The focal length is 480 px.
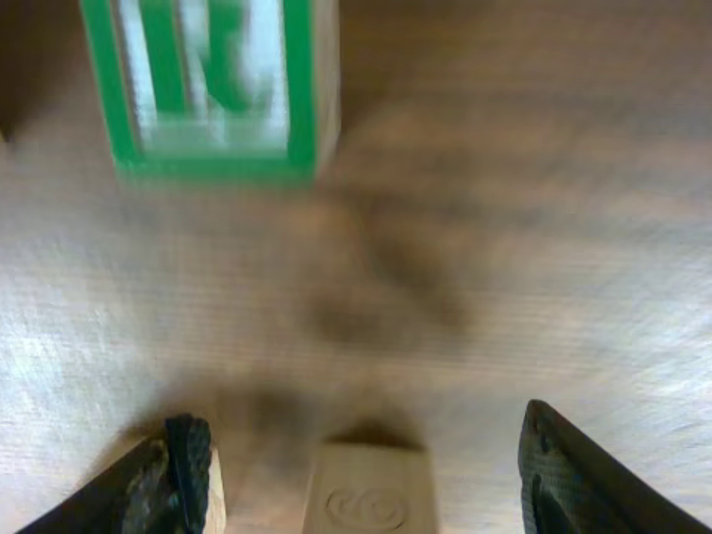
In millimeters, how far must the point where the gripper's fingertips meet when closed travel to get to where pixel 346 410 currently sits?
23

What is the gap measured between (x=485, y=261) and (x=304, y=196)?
40 millimetres

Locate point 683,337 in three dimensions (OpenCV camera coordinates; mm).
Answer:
(71, 15, 104)

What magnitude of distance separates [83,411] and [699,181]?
15.2cm

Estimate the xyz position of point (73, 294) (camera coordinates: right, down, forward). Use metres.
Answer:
(-0.067, 0.006, 0.112)

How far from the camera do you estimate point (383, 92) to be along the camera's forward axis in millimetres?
90

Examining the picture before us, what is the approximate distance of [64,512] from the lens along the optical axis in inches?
2.36

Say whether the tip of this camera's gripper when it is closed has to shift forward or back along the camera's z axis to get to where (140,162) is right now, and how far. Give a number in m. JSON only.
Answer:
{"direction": "back", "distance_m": 0.026}

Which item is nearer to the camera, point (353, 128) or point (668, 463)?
point (353, 128)

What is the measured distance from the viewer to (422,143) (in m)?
0.093

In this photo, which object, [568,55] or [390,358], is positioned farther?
[390,358]

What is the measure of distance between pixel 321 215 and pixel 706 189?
0.075 metres

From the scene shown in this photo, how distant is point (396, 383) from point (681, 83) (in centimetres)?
8.2

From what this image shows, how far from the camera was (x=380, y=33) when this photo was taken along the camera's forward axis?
8.6 cm

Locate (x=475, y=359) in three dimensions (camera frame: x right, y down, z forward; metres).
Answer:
(0.027, 0.021, 0.110)

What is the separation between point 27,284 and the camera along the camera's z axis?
0.112 metres

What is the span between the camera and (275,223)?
10.2cm

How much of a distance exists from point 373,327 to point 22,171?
83 millimetres

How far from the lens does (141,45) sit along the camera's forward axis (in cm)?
6.2

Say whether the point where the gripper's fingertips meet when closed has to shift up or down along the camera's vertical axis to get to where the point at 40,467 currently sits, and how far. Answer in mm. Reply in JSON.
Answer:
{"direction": "down", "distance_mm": 23}

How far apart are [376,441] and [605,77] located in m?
0.094

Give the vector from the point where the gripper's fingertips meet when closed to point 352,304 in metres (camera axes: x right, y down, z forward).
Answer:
(0.002, -0.025, 0.012)

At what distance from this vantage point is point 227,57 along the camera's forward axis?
62 millimetres

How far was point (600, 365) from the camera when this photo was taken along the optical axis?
109 mm
